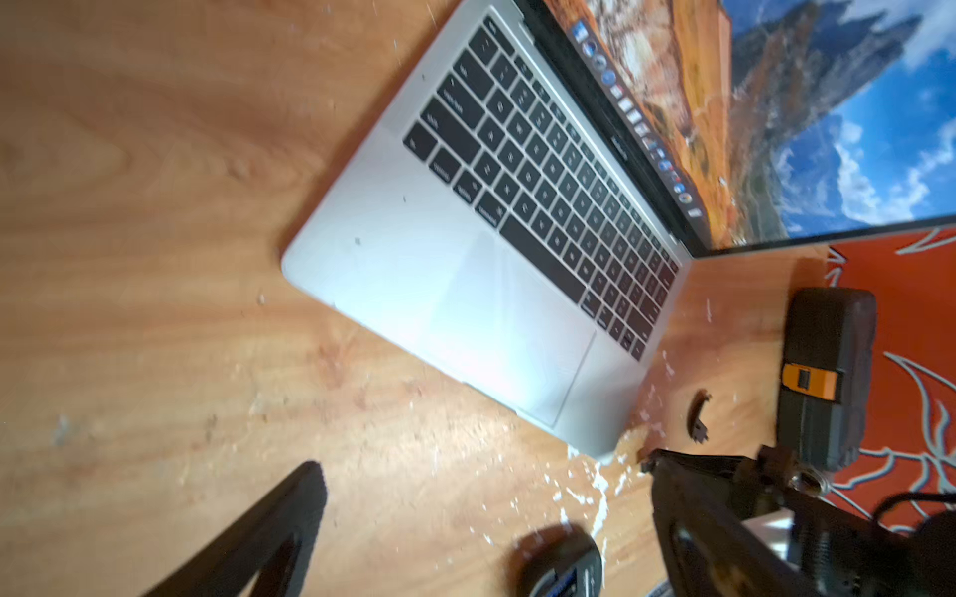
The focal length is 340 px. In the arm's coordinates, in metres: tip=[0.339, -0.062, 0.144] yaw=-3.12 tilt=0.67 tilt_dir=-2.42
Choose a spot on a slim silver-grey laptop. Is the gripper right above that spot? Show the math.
Slim silver-grey laptop: at (572, 154)
Spot straight below the gripper: (376, 368)
Offset right in the image ≈ 0.146 m
Offset up in the image ≈ 0.137 m
Image right, in the arm's axes = (cos(yaw), sin(yaw)) = (cos(-3.12), sin(-3.12)) = (-1.000, -0.022)
Image up, in the arm's axes = (-sin(yaw), cos(yaw)) = (0.022, -1.000)
Move = offset right × image right + offset up × image up = 0.146 × (-1.000, -0.022) + 0.137 × (0.022, -1.000) = (-0.143, -0.140) m
Goal = tip + move = (0.339, -0.062) + (-0.143, -0.140) = (0.196, -0.202) m
Distance to move = √((-0.143)² + (-0.140)²) = 0.200 m
Lined up (within 0.02 m)? 0.200 ≥ 0.02, so no
